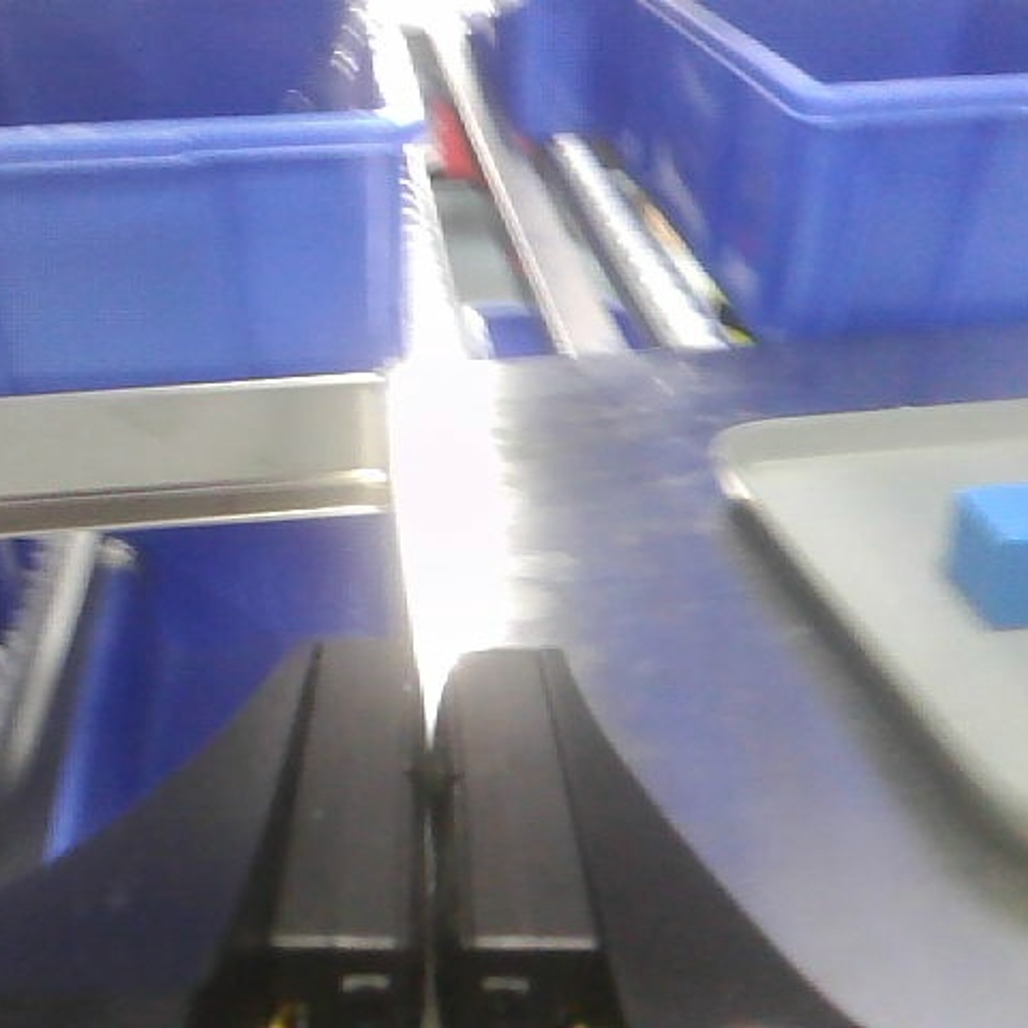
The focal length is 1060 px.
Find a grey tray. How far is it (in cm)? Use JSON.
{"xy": [851, 491], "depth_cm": 44.4}
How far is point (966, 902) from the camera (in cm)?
27.3
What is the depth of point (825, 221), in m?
0.589
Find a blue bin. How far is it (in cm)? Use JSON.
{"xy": [22, 193], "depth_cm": 54.3}
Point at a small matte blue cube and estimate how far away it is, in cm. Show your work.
Location: (1026, 547)
Edges: (1025, 482), (1025, 626)
Apparent size = 626 - 482 = 144 px
Physical size: about 4.9 cm
Depth = focal length * physical size / apparent size = 1060 * 4.9 / 144 = 36.1 cm
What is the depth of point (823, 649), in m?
0.360
